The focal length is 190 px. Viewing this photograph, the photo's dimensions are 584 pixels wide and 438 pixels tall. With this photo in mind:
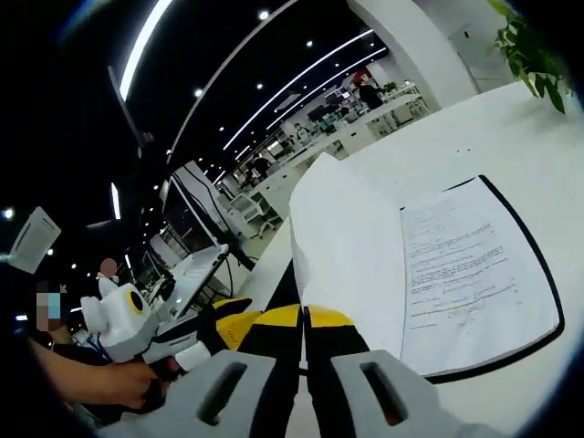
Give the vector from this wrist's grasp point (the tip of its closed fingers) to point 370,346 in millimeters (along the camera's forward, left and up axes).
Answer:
(49, -76, -76)

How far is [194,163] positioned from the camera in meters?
4.487

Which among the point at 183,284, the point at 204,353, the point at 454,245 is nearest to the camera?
the point at 204,353

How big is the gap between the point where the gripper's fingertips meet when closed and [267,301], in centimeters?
31.0

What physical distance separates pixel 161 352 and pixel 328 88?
711.5 centimetres

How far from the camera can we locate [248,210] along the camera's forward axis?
333.7 cm

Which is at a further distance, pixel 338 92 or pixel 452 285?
pixel 338 92

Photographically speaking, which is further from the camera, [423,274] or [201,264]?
[201,264]

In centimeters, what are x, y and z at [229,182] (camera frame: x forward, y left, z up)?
(545.0, 212.0, 124.0)

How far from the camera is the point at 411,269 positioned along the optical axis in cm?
22.1

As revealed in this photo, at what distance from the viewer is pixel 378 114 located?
2012mm

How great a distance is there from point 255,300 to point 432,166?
557mm

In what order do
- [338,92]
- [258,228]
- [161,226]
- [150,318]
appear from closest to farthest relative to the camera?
1. [150,318]
2. [258,228]
3. [338,92]
4. [161,226]

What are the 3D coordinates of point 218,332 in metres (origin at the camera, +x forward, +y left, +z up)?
(0.142, 0.073, -0.097)

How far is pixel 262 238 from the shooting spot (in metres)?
3.324

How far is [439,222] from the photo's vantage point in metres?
0.239

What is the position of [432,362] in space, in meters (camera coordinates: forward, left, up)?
(0.111, -0.123, -0.129)

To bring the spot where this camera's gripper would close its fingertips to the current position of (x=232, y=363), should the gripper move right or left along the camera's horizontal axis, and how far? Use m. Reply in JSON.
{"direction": "left", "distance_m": 0.027}

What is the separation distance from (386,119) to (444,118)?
12.846ft

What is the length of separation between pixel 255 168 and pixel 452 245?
5.061 metres

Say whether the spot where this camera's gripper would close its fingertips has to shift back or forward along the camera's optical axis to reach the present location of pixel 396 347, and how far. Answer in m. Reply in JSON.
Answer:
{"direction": "forward", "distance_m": 0.028}

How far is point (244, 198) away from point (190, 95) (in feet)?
7.133

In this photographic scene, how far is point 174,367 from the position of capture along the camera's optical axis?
0.110 metres

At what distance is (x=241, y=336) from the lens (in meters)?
0.150

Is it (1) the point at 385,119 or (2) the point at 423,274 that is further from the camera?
(1) the point at 385,119

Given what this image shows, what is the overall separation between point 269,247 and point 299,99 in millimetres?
6337

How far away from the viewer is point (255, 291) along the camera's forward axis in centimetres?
47.8
